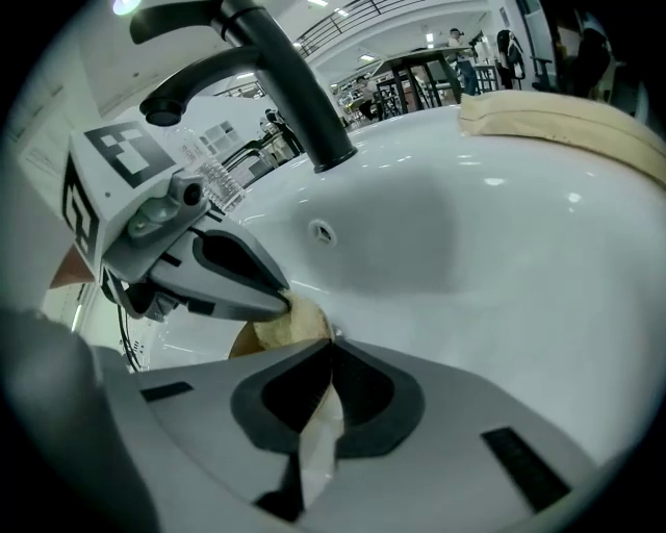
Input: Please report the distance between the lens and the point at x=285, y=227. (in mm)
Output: 158
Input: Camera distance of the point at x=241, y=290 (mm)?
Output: 110
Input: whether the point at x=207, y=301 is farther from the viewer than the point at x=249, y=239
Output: no
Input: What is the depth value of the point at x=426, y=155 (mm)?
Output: 79
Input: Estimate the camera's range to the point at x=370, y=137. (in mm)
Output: 121
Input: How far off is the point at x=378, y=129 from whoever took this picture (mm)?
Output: 123
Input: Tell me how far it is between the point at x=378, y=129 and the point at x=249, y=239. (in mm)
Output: 170
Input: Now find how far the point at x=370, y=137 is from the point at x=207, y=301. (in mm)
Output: 193
